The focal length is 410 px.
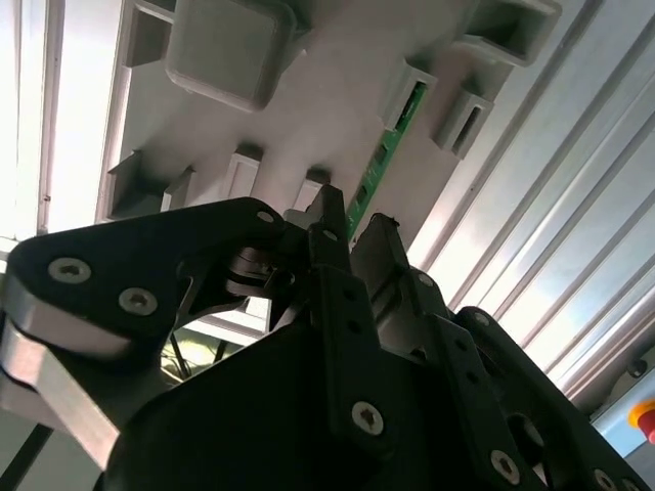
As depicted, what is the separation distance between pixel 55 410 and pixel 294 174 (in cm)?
21.0

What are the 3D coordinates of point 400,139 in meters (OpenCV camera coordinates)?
(0.043, -0.059, 0.234)

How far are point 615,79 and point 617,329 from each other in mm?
212

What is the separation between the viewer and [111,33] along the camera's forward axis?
232mm

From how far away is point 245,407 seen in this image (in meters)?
0.07

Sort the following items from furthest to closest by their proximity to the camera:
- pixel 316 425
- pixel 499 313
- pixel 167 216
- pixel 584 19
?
pixel 499 313
pixel 584 19
pixel 167 216
pixel 316 425

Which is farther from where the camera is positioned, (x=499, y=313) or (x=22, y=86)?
(x=499, y=313)

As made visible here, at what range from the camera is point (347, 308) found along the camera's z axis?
0.290ft

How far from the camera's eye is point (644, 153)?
265 millimetres

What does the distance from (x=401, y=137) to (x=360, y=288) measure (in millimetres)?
157

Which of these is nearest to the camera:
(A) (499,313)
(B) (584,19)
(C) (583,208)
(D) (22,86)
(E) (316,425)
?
(E) (316,425)

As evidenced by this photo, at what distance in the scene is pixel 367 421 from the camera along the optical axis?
6.5 cm

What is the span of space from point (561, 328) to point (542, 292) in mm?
47

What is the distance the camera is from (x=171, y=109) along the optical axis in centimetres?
24.7

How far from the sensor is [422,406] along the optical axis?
81 mm

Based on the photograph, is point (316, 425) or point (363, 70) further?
point (363, 70)

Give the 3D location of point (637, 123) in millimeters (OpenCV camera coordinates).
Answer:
(198, -76, 255)

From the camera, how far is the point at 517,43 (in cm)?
20.7

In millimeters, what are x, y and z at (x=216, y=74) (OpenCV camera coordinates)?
(-30, -45, 109)

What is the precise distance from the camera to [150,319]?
0.231ft

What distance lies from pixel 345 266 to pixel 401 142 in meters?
0.17

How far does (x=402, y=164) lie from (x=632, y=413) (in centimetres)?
29.2
